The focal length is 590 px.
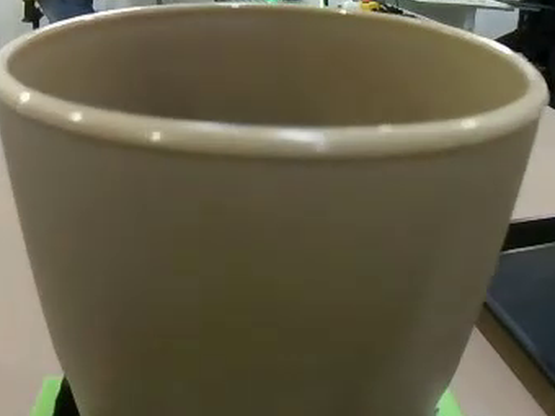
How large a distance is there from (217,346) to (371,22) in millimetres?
70

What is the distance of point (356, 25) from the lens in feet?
0.358

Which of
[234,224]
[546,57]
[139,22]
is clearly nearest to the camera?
[234,224]

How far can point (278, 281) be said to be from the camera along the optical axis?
60 mm

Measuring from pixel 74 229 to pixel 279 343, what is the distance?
2.6 centimetres

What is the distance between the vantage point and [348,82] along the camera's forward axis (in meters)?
0.112

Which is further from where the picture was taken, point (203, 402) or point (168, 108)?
point (168, 108)

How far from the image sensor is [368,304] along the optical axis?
0.208ft

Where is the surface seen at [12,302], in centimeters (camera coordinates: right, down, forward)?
(-13.2, 4.9, 27.6)

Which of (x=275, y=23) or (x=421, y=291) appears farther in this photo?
(x=275, y=23)

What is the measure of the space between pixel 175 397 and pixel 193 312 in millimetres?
16

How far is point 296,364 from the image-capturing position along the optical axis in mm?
67

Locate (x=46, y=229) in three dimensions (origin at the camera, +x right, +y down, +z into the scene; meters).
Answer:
(-0.026, 0.003, 0.064)

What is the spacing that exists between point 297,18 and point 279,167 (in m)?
0.069

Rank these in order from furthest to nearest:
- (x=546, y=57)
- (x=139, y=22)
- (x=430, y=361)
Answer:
(x=546, y=57)
(x=139, y=22)
(x=430, y=361)

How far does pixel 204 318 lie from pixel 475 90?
0.057 m

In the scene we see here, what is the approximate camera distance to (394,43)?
105 mm

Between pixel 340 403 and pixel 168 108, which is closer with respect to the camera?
pixel 340 403

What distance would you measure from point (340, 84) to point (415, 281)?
5.9cm

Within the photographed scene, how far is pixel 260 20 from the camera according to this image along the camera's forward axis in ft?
0.376

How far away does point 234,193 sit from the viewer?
0.054 meters

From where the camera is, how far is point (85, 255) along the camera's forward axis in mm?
62

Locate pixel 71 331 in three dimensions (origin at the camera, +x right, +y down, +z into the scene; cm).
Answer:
(-2.7, 1.6, 7.3)
